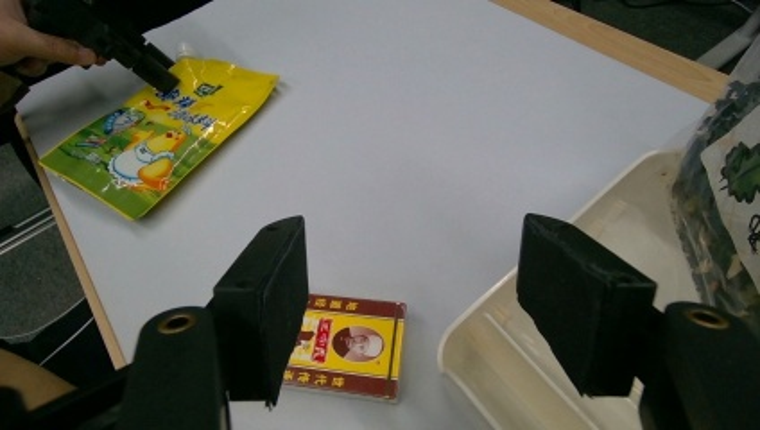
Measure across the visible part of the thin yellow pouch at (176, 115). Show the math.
Actual size ≈ 19.6 cm
Endpoints: (87, 190), (236, 66)
Apparent size = sqrt((236 - 87)^2 + (190 - 66)^2) = 194 px
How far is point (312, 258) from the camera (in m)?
0.305
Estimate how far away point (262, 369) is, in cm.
7.0
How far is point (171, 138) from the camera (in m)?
0.370
